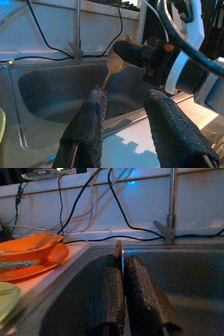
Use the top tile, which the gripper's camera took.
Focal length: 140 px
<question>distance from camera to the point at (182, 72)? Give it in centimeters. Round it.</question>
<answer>Around 15 centimeters.</answer>
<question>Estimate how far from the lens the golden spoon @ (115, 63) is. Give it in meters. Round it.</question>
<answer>I'd estimate 0.23 meters.</answer>
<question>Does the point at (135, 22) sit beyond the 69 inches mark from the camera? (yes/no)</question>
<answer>No.</answer>
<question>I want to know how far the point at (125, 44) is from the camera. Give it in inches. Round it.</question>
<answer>The depth is 8 inches.</answer>
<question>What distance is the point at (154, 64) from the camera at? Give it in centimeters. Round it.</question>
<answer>Its depth is about 17 centimeters.</answer>
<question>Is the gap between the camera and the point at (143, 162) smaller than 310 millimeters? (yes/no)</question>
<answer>Yes.</answer>
